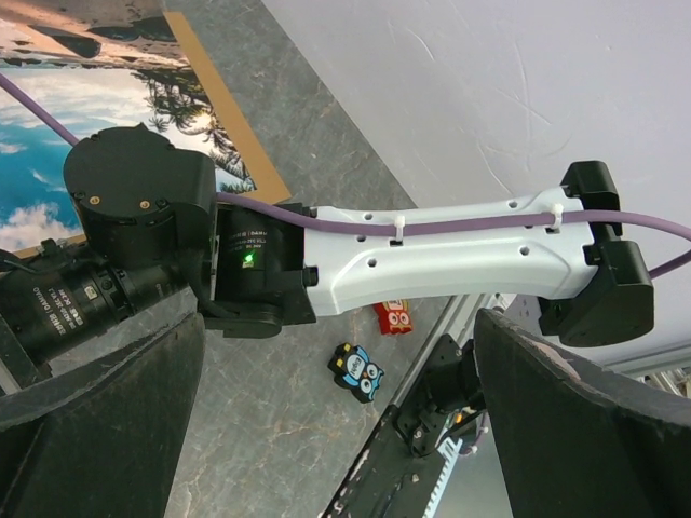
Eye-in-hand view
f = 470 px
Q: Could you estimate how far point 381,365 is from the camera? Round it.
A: Relative to the camera, point 381,365 sits at a depth of 0.63 meters.
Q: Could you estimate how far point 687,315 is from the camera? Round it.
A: Relative to the camera, point 687,315 sits at a depth of 0.76 meters.
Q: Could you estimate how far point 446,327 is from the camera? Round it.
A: Relative to the camera, point 446,327 sits at a depth of 0.76 meters.
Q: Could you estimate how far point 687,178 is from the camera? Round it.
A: Relative to the camera, point 687,178 sits at a depth of 0.66 meters.
